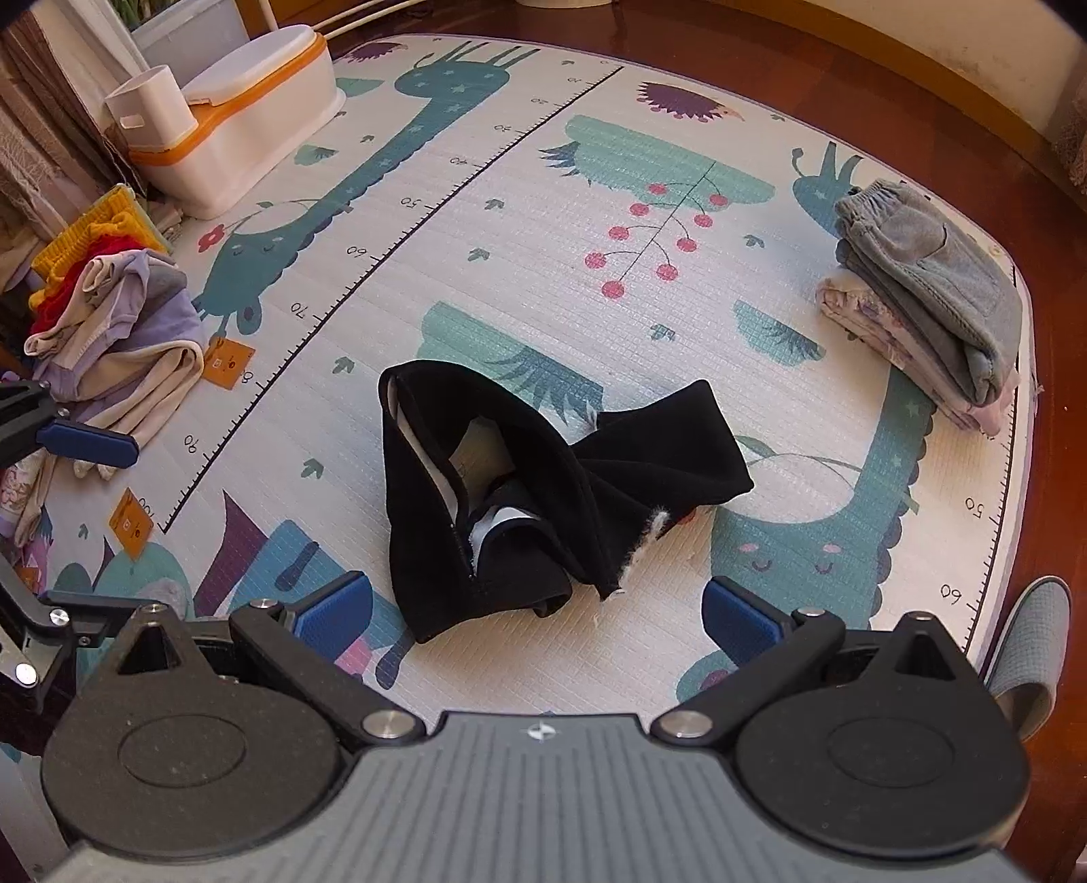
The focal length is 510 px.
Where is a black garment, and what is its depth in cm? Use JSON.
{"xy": [583, 504], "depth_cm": 36.1}
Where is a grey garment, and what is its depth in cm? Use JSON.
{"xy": [956, 314], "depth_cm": 34.2}
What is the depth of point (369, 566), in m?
0.42
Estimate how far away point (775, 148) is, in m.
0.60
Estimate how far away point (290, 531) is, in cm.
44.3
